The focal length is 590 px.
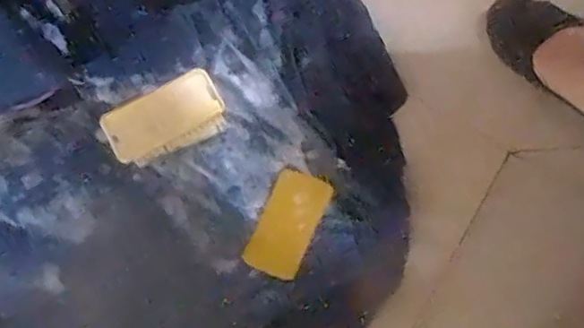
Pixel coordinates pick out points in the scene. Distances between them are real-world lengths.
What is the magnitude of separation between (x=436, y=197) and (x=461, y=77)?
0.429 ft

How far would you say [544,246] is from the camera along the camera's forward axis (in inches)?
21.30

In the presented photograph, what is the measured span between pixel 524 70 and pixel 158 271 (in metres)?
0.405

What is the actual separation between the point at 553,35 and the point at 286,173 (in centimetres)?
29.0

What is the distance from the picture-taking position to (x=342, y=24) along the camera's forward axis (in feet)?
2.010

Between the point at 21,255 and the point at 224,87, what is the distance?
24.5cm

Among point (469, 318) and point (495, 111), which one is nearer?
point (469, 318)

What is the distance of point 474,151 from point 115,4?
36.4 centimetres

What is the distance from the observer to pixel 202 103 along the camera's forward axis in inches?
21.48

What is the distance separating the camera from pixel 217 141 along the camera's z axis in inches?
22.62

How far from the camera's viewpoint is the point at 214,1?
586 millimetres

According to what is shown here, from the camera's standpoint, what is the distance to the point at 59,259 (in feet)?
1.779

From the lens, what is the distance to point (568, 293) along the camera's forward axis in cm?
52.4

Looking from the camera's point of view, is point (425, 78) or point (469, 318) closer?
point (469, 318)

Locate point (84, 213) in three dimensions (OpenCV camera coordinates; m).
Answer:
(-0.196, 0.047, 0.557)

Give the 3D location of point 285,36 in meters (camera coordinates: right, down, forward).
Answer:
(-0.007, -0.131, 0.603)

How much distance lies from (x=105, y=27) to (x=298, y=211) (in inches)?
9.45

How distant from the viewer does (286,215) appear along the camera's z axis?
21.28 inches

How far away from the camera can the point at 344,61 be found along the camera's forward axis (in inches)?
23.75

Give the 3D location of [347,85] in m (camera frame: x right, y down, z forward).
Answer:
(0.056, -0.079, 0.594)
